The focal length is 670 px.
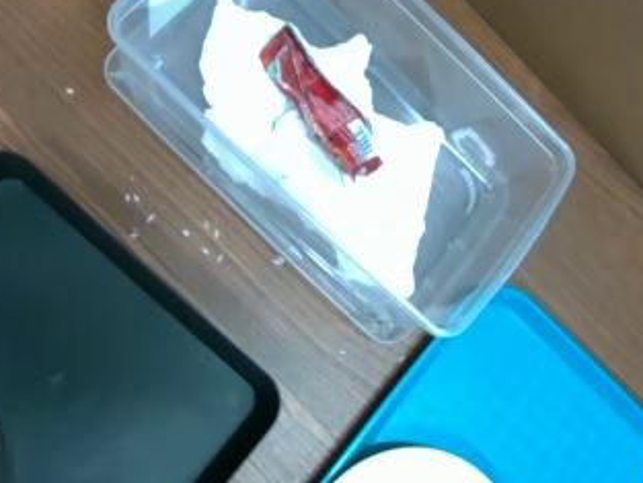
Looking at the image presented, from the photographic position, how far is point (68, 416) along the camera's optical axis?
46.7 centimetres

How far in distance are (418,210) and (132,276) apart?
9.22 inches

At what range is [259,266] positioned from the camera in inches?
20.74

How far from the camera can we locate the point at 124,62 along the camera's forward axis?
0.467 m

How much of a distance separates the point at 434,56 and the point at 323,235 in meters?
0.170

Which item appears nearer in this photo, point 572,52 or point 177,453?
point 177,453

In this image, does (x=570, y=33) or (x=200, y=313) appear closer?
(x=200, y=313)

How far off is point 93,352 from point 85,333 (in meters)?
0.014

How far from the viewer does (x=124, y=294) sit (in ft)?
1.608

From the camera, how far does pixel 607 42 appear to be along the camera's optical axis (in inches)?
21.85

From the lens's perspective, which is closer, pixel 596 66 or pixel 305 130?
pixel 305 130

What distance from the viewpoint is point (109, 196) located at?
502 millimetres

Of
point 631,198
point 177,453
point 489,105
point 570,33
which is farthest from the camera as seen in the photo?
point 631,198

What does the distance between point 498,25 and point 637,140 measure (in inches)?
6.71

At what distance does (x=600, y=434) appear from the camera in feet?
1.934

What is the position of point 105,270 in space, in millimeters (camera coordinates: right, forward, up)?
(-156, 489, -21)

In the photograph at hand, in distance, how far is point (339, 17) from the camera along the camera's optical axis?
0.556 meters

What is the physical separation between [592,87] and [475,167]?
0.459ft

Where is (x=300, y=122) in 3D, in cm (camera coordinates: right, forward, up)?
(-1.6, 53.3, 9.6)

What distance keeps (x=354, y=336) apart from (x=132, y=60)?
0.267 m

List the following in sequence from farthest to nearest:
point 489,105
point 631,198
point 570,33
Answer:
point 631,198, point 570,33, point 489,105

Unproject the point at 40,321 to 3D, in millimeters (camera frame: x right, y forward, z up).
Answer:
(-196, 471, -56)

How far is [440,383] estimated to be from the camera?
55.3cm
